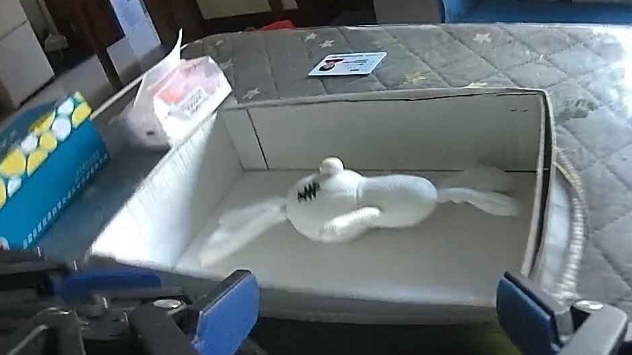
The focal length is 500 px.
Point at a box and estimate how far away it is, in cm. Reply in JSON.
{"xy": [435, 270], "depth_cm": 28.8}
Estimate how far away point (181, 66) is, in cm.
54.7
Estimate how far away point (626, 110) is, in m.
0.377
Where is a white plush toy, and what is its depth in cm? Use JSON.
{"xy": [334, 203], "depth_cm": 30.4}
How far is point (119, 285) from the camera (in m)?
0.204
